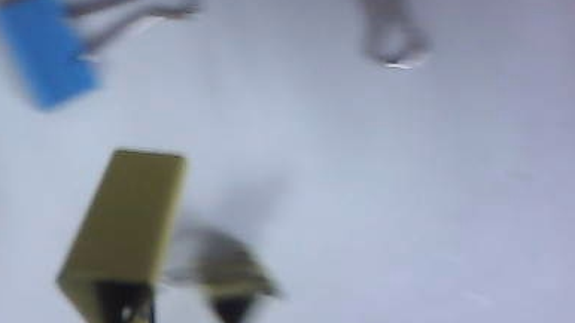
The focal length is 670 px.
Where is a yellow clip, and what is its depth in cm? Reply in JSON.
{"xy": [110, 273], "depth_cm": 8.0}
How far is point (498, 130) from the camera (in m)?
0.18
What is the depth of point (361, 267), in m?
0.18
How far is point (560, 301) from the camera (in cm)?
19.3
